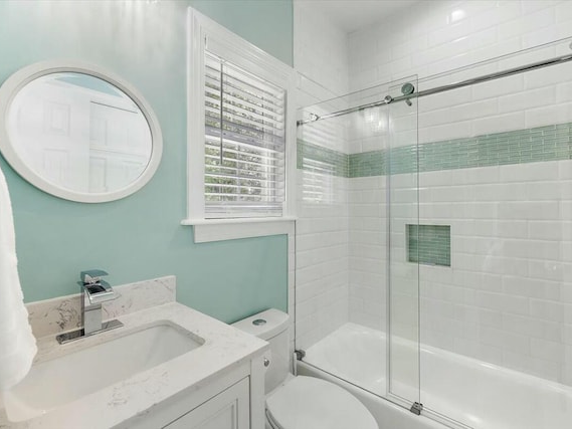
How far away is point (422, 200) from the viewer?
6.61 feet

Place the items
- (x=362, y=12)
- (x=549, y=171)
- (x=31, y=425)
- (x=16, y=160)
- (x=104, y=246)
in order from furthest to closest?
1. (x=362, y=12)
2. (x=549, y=171)
3. (x=104, y=246)
4. (x=16, y=160)
5. (x=31, y=425)

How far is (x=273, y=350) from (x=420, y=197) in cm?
141

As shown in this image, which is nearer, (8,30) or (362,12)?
(8,30)

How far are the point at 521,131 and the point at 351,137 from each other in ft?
3.34

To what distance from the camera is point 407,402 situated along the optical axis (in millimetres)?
1464

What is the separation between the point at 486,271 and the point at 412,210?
0.63 meters

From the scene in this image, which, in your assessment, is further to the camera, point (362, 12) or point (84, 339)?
point (362, 12)

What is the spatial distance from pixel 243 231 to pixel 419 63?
5.71 feet

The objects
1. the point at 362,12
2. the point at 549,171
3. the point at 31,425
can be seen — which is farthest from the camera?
the point at 362,12

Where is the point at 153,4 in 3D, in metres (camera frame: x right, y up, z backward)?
(-0.53, 0.84, -1.17)

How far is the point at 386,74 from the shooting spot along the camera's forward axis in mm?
2222

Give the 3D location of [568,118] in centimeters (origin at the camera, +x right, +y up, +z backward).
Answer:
(151, 52, -153)

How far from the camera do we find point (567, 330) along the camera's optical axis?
1.57 m

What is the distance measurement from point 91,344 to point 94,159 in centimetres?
61

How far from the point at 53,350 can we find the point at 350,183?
2.00 meters

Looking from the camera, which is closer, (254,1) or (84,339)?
(84,339)

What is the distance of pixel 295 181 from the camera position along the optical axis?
1859mm

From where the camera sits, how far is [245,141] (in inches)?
62.5

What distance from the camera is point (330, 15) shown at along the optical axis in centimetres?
217

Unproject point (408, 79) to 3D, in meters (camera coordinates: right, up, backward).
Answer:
(0.73, 0.80, -1.71)

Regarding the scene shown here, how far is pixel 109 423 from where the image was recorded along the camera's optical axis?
545 millimetres

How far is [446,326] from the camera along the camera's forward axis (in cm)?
194
